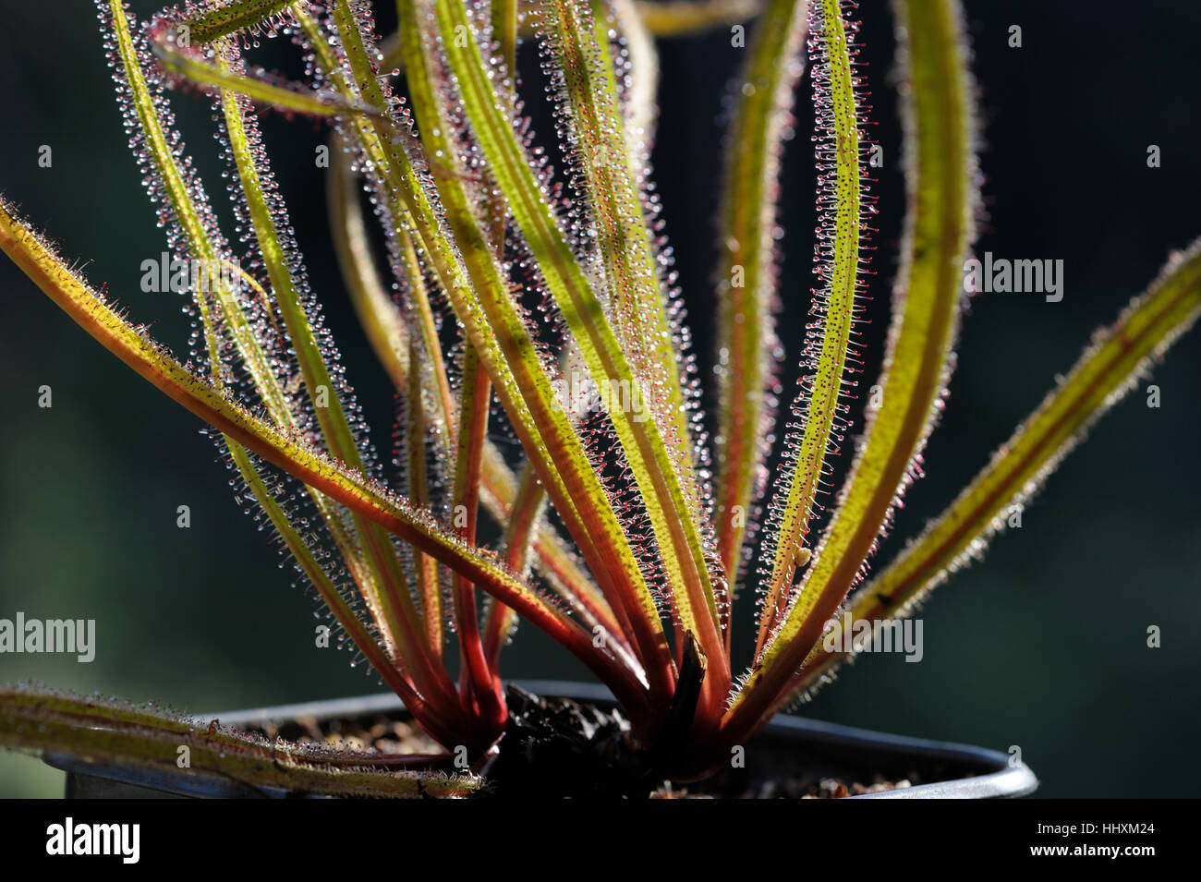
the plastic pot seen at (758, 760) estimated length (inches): 4
